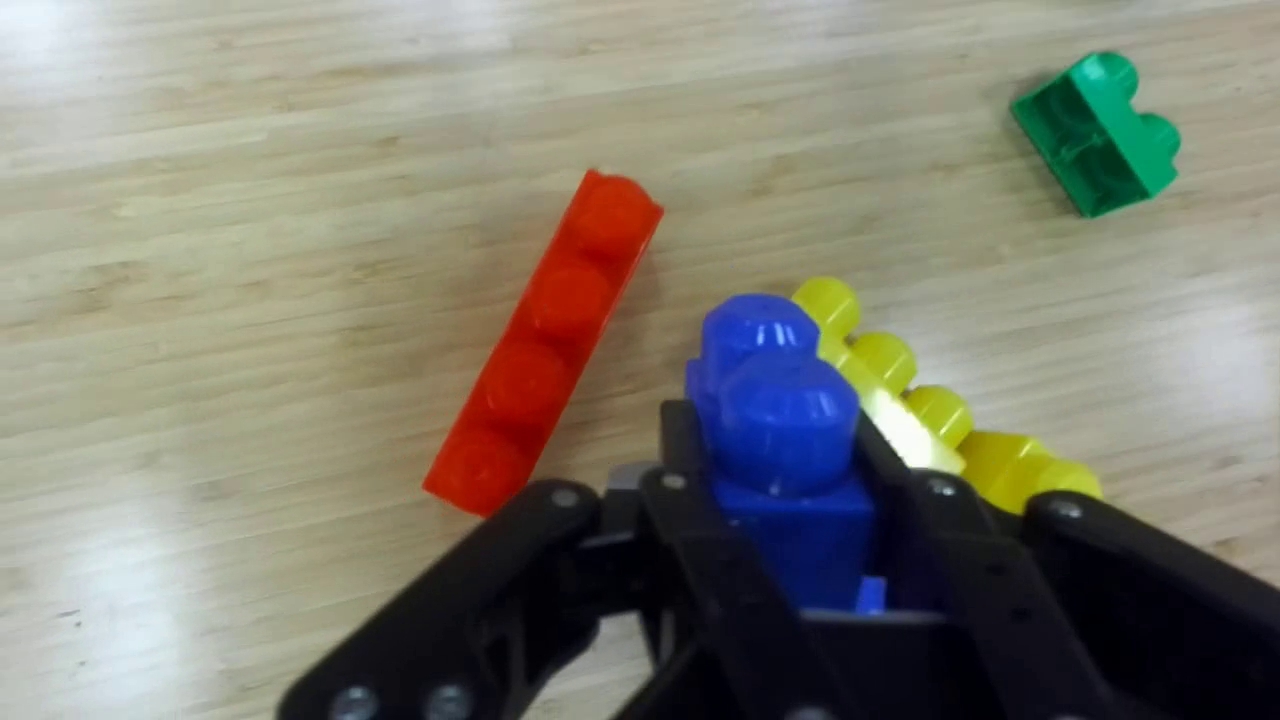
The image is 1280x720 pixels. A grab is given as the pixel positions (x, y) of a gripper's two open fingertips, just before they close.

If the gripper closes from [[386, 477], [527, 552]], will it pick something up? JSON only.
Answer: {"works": false, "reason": "off_balance"}

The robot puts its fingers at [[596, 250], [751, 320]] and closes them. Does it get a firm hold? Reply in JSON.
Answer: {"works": false, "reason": "finger_hits_object"}

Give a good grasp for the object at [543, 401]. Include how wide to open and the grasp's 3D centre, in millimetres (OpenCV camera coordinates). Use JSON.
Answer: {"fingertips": [[479, 310], [611, 377]], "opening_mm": 51, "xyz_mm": [-32, -7, 255]}

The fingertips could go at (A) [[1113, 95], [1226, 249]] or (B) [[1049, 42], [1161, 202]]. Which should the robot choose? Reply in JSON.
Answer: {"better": "B", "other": "finger_hits_object"}

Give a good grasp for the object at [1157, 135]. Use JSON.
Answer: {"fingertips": [[1045, 169], [1140, 98]]}

